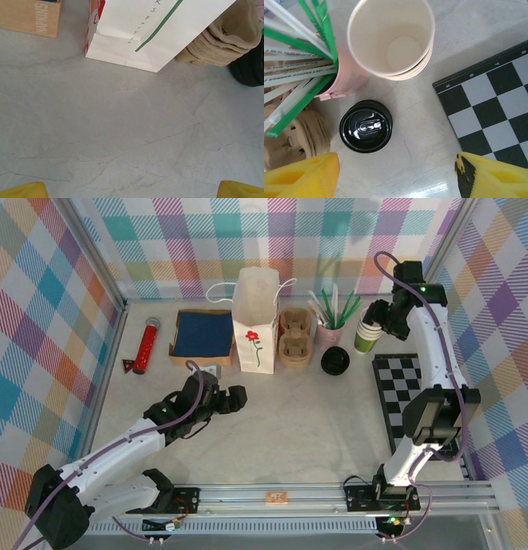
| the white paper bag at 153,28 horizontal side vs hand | right |
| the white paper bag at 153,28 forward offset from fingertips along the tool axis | 16.5 centimetres |
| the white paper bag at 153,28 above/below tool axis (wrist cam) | up by 6.7 centimetres |
